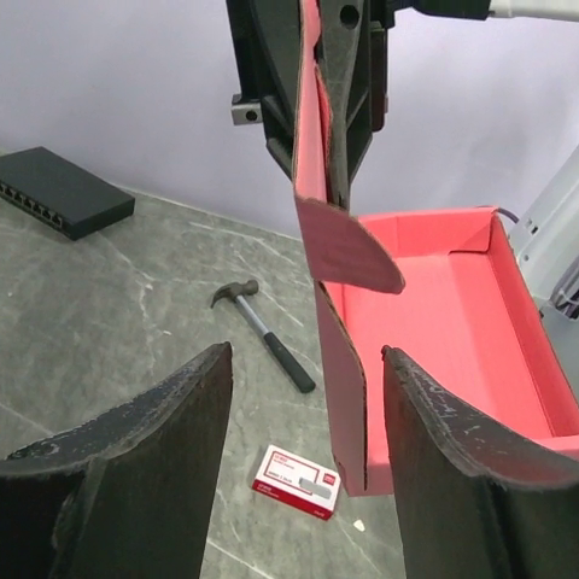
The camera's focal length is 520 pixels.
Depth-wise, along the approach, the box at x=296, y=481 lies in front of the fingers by 6.9 cm.
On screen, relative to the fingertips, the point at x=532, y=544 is lower.
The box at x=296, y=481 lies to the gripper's left.
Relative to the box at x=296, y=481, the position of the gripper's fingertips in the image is higher.
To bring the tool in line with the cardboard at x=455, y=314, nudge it right.
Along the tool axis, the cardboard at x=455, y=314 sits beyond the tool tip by 6.0 cm.
